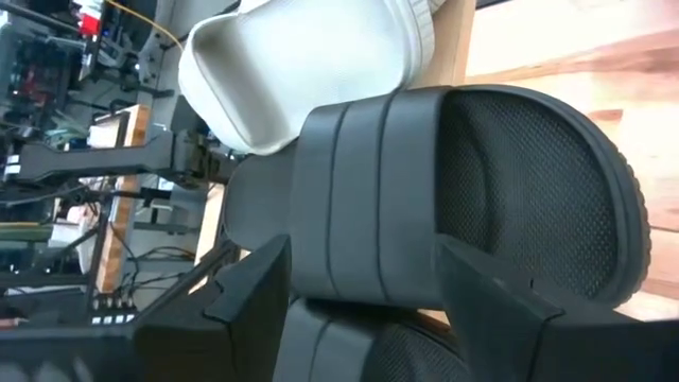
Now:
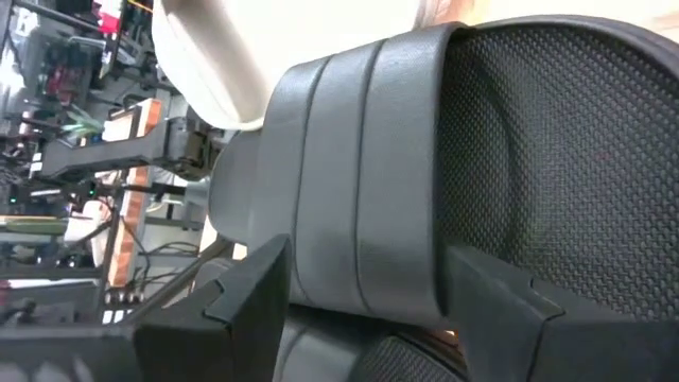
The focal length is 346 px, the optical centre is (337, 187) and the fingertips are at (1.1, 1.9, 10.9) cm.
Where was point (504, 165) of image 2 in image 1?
[482, 189]
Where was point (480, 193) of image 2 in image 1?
[464, 211]
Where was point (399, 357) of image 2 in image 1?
[403, 340]
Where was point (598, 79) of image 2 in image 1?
[544, 134]
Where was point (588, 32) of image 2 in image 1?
[537, 103]
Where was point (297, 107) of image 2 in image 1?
[324, 145]
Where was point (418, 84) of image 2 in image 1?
[422, 135]
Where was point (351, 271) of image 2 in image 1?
[374, 269]
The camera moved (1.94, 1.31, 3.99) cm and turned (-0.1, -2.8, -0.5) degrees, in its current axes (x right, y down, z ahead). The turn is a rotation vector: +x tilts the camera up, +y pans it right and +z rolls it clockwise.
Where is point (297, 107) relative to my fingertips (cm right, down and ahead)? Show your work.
Same point in image 1: (324, 145)
Lens distortion: small
With the camera's turn undone = (324, 145) rotated by (0.1, 2.8, 0.5) degrees = (341, 144)
Shift in x = 341 - 297 = 44 px
Pixels from centre = 341 - 337 = 4 px
Depth = (focal length · move right - pixels from centre · move ahead) / shift = (346 · 1.94 - 4 · 3.99) / 44 = (671.24 - 15.96) / 44 = 655.28 / 44 = 14.9 cm
Right of the camera = (x - centre x) · depth / focal length = (297 - 337) · 14.9 / 346 = -1.7 cm
Down from the camera = (y - centre y) · depth / focal length = (107 - 187) · 14.9 / 346 = -3.4 cm
Offset = (right, down, depth) - fingertips = (-1.7, -3.4, 14.9) - (1.1, 1.9, 10.9) = (-2.8, -5.3, 4.0) cm
Would closing now pinch that exact spot? no
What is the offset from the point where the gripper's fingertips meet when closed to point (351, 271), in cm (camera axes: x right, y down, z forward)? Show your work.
Same point in image 1: (374, 269)
Lens distortion: small
With the camera's turn undone = (374, 269) rotated by (0.1, 2.8, 0.5) degrees = (390, 269)
Shift in x = 390 - 351 = 39 px
Pixels from centre = 390 - 337 = 53 px
Depth = (focal length · move right - pixels from centre · move ahead) / shift = (346 · 1.94 - 53 · 3.99) / 39 = (671.24 - 211.47) / 39 = 459.77 / 39 = 11.8 cm
Right of the camera = (x - centre x) · depth / focal length = (351 - 337) · 11.8 / 346 = 0.5 cm
Down from the camera = (y - centre y) · depth / focal length = (271 - 187) · 11.8 / 346 = 2.9 cm
Offset = (right, down, depth) - fingertips = (0.5, 2.9, 11.8) - (1.1, 1.9, 10.9) = (-0.6, 1.0, 0.9) cm
Would closing now pinch that exact spot? maybe
